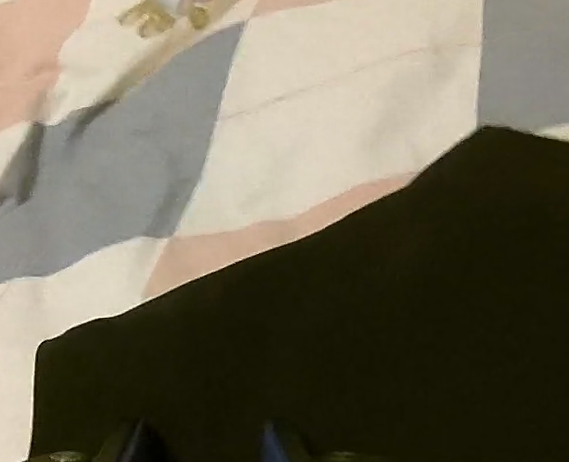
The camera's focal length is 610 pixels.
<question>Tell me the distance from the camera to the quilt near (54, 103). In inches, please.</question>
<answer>About 12.1in.</answer>
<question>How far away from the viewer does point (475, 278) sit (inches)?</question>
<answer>About 6.5in.</answer>
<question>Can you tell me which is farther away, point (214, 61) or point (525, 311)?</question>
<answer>Point (214, 61).</answer>
